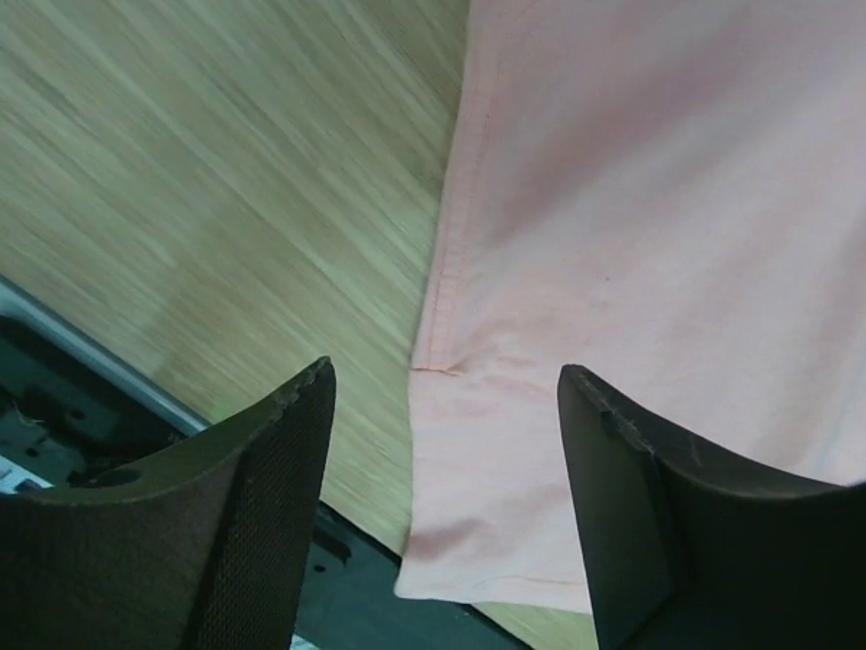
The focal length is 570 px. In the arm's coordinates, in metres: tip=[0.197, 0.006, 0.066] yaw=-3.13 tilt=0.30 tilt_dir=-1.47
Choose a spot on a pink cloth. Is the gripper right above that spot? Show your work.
Pink cloth: at (684, 201)
Going straight down, the gripper lands at: (456, 265)
Offset right in the picture ≈ 0.073 m
Offset up in the picture ≈ 0.026 m
Picture right, in the arm's axes = (cos(yaw), sin(yaw)) = (cos(-3.13), sin(-3.13)) = (-1.000, -0.012)
Picture up, in the arm's axes = (-sin(yaw), cos(yaw)) = (0.012, -1.000)
Move = offset right · picture right + offset up · picture up = 0.073 · (-1.000, -0.012) + 0.026 · (0.012, -1.000) = (-0.073, -0.027) m
Target = tip + move = (0.197, 0.006) + (-0.073, -0.027) = (0.124, -0.021) m
Length of the move = √((-0.073)² + (-0.027)²) = 0.078 m
Lined up (within 0.02 m)? 0.078 ≥ 0.02, so no
